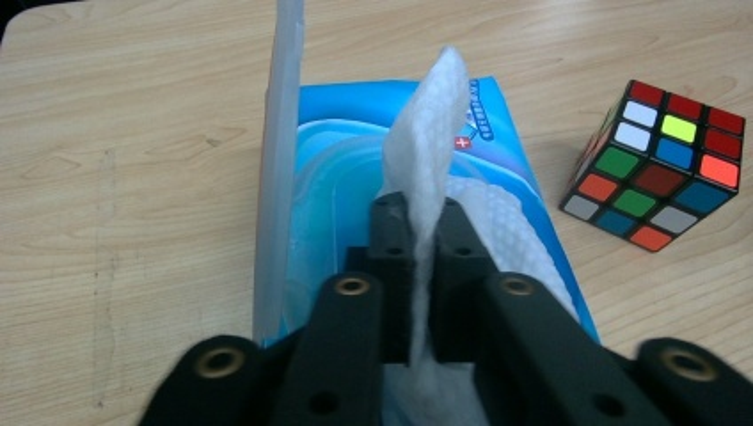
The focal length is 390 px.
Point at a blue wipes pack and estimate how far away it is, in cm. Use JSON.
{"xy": [503, 155], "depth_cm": 15.9}
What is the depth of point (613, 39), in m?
0.32
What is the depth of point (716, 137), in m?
0.18
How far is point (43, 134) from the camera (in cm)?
24.5
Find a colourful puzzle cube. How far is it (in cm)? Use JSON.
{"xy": [663, 164], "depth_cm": 17.2}
